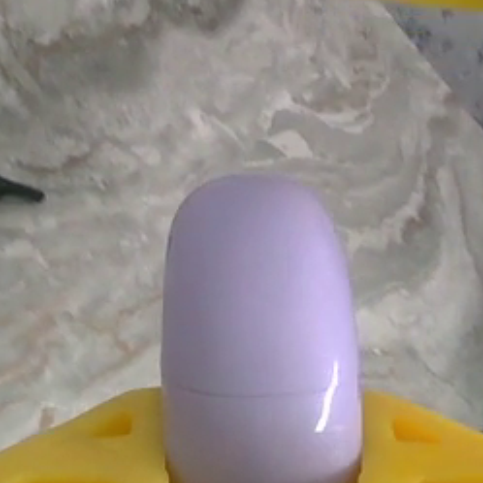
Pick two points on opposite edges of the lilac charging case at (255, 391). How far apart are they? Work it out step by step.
Actual size ≈ 1.9 cm
Edges: (163, 391), (359, 391)
Apparent size = 359 - 163 = 196 px
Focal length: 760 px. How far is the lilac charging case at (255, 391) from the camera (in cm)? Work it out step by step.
Depth = focal length · actual size / apparent size = 760 · 1.9 / 196 = 7.4 cm
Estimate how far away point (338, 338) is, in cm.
7.3
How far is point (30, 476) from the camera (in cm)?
7.0
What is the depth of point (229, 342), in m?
0.07
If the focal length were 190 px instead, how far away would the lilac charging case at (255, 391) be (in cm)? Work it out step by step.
Depth = focal length · actual size / apparent size = 190 · 1.9 / 196 = 1.8 cm
